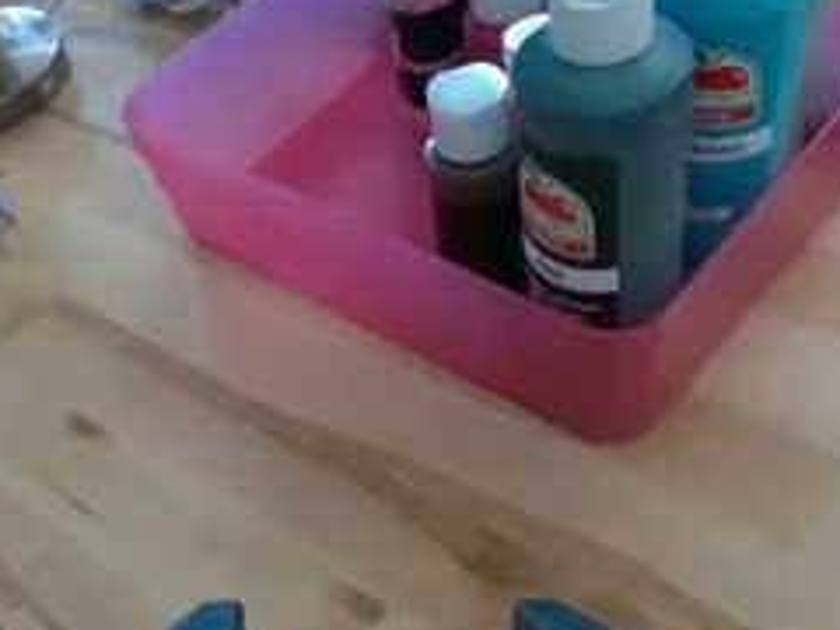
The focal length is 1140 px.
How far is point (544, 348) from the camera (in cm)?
37.5
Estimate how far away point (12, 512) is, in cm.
44.0
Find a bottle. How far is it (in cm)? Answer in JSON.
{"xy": [600, 71], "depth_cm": 30.4}
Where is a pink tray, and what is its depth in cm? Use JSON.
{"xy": [274, 127], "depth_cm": 53.2}
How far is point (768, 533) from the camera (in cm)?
36.7
